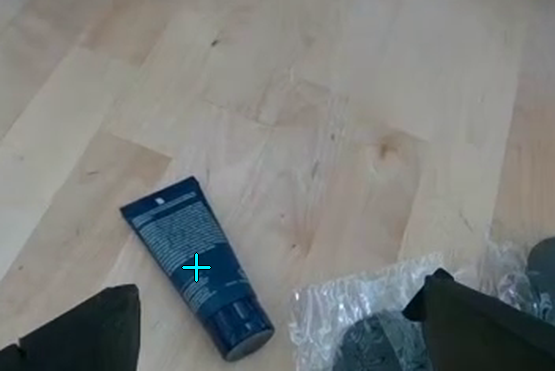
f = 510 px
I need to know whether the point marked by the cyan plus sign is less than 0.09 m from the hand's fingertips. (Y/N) N
